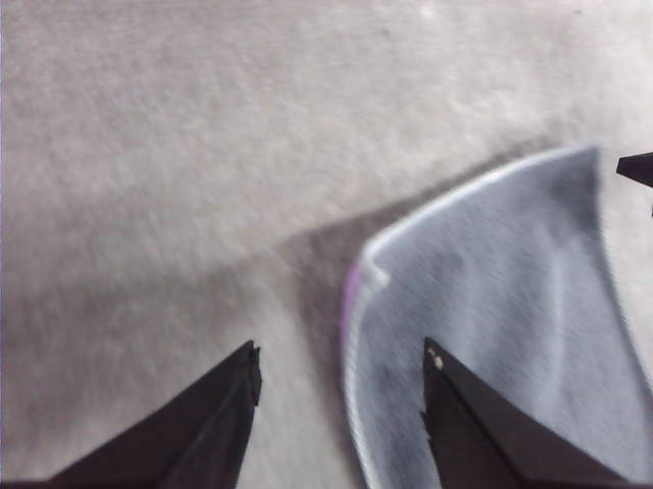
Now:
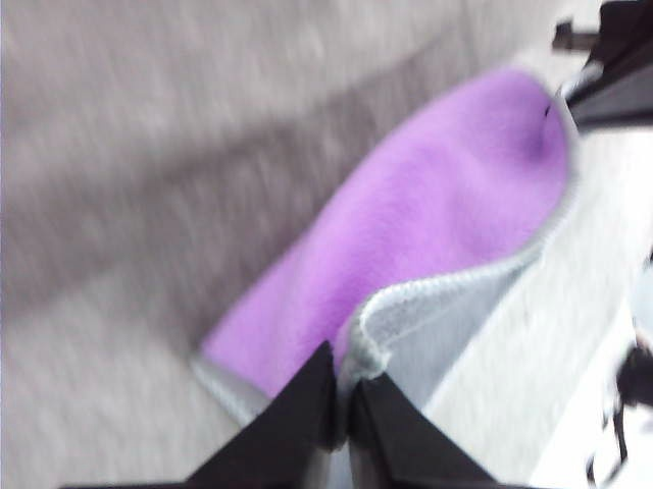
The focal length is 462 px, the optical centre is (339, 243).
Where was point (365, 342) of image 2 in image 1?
moved
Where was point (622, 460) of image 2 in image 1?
out of view
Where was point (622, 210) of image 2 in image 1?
out of view
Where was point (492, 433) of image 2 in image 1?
out of view
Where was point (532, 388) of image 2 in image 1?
out of view
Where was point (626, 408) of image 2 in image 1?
out of view
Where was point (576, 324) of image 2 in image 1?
out of view
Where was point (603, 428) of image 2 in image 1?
out of view
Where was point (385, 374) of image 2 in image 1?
on the gripper
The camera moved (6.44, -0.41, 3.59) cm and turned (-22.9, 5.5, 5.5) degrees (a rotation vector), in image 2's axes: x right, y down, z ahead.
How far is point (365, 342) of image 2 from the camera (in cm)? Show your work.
Match in image 1: it moved, so can't triangulate
Estimated depth: about 10.3 cm
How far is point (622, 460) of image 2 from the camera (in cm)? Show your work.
Match in image 1: out of view, so can't triangulate
Estimated depth: about 50.6 cm
